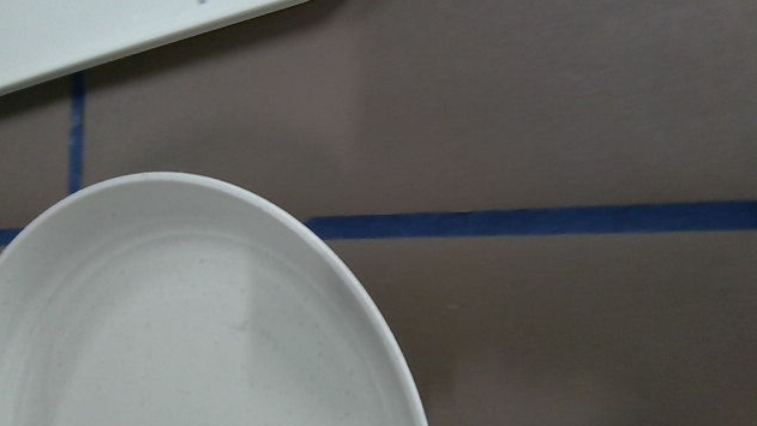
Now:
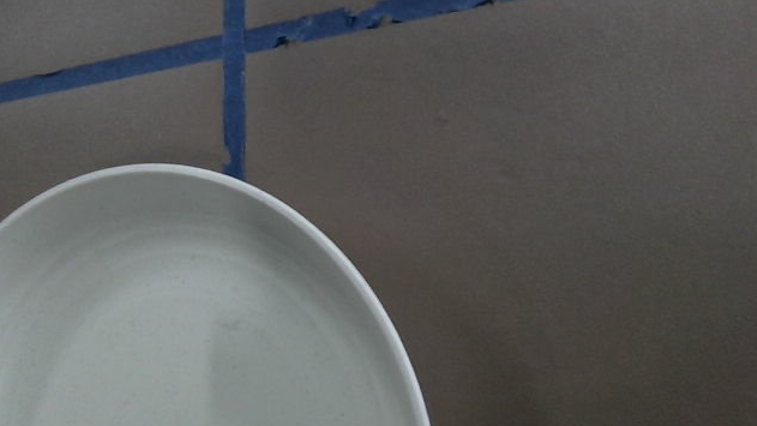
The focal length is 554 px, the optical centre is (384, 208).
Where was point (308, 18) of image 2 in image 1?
hidden
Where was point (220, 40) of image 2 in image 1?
hidden
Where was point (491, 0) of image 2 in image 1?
hidden
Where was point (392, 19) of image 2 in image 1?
hidden
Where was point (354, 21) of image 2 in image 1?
hidden
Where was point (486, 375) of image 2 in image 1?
out of view
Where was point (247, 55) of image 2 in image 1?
hidden
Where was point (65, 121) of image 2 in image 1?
out of view
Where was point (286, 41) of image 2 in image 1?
hidden
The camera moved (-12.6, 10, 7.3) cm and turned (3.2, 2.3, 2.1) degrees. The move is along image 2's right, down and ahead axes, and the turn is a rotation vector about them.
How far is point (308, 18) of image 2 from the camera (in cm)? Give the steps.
Same point in image 1: hidden, so can't triangulate
Depth ≈ 20.4 cm
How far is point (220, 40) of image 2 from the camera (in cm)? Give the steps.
Same point in image 1: hidden, so can't triangulate
Depth ≈ 21.6 cm
